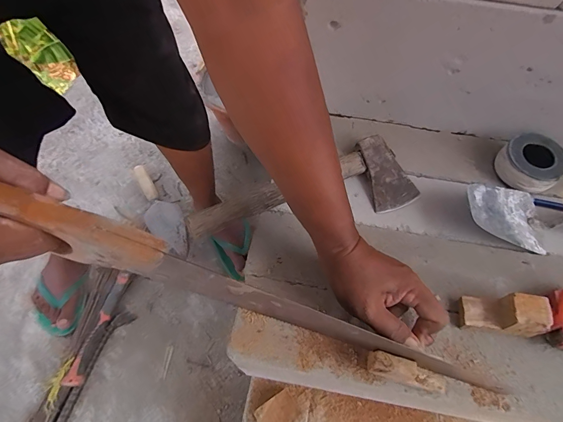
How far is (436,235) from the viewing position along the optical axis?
1.487ft

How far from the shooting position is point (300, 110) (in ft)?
0.94

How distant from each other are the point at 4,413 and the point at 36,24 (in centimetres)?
80.1

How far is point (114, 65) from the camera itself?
0.48 m

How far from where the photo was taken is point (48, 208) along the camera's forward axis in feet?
0.89

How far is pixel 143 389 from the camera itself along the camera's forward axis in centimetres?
73.3

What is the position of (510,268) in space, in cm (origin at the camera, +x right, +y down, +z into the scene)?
(30.2, 7.5, 42.6)

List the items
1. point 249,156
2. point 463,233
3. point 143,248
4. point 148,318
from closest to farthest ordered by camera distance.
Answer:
1. point 143,248
2. point 463,233
3. point 148,318
4. point 249,156

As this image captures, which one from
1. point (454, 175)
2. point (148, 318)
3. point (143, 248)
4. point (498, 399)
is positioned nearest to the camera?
point (143, 248)

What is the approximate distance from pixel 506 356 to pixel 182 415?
2.046 feet

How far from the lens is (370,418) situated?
51.7 centimetres

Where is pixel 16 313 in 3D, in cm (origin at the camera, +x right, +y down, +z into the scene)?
(-60.7, 23.6, 81.9)

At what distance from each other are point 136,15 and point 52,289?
0.63 meters

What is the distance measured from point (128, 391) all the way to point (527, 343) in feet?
2.42

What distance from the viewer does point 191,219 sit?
446 mm

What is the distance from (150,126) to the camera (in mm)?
612

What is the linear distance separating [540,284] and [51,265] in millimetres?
943

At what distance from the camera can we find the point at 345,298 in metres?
0.33

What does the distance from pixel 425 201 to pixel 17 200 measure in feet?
1.51

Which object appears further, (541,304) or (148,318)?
(148,318)

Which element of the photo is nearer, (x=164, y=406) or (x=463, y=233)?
(x=463, y=233)

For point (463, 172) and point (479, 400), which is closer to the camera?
point (479, 400)

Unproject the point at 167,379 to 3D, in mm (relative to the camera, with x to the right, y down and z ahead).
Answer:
(-242, 361, 741)
